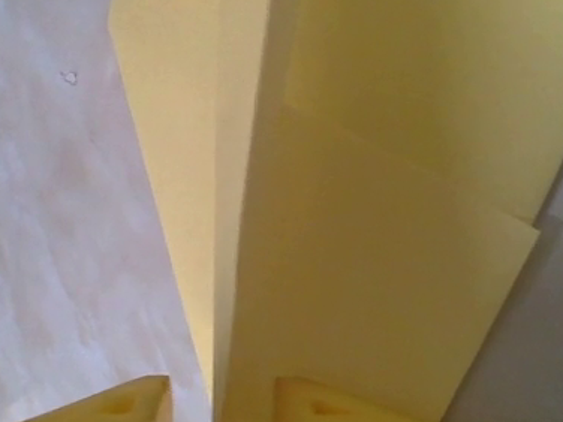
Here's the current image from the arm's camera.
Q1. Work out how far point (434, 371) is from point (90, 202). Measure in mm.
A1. Somewhere around 90 mm.

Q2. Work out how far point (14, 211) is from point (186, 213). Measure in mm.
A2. Somewhere around 76 mm.

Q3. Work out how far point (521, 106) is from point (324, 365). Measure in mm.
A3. Somewhere around 48 mm.

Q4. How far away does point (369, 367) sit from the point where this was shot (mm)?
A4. Approximately 91 mm.

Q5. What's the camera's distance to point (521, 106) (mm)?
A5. That's 78 mm.

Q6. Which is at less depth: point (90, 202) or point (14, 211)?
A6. Point (90, 202) is in front.

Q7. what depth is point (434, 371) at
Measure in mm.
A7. Close to 87 mm.

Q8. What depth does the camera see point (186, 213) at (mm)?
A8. Maybe 119 mm.

